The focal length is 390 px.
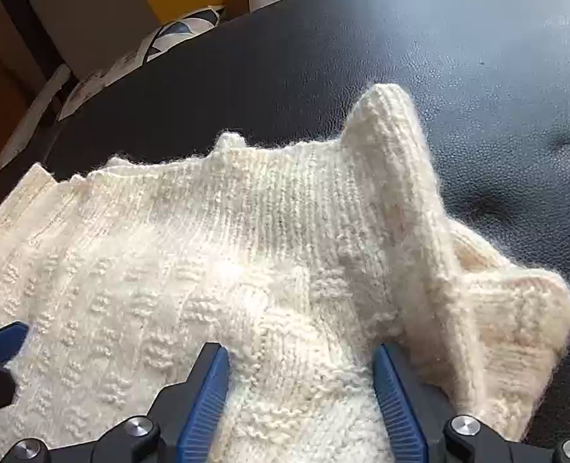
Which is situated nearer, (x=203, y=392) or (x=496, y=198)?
(x=203, y=392)

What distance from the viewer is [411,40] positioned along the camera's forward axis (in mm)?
266

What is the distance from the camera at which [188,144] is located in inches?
12.76

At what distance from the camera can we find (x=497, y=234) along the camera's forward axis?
0.161 meters

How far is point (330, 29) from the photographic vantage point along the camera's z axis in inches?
12.85

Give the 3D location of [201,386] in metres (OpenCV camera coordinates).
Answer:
(-0.022, 0.040, 0.094)

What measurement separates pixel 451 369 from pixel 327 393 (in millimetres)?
38

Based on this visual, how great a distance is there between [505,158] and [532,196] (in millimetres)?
28

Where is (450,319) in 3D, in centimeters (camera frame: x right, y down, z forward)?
(4.4, 2.3, 9.6)

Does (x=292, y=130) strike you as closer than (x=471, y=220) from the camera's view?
No

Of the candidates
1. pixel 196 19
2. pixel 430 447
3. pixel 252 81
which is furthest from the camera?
pixel 196 19

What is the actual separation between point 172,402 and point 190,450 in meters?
0.015

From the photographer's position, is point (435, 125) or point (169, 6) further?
point (169, 6)

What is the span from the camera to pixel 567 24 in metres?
0.204

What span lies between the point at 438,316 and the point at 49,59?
1369mm

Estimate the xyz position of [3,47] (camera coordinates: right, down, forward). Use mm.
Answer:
(-1177, -777, 1181)

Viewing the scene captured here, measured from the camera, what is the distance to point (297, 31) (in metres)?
0.352

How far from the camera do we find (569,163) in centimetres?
15.9

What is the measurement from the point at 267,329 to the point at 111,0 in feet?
3.502

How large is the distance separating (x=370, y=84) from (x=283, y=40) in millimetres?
146

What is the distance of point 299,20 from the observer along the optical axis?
36.7 cm

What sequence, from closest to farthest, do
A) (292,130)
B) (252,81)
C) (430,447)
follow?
1. (430,447)
2. (292,130)
3. (252,81)

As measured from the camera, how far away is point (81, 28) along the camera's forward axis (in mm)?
905
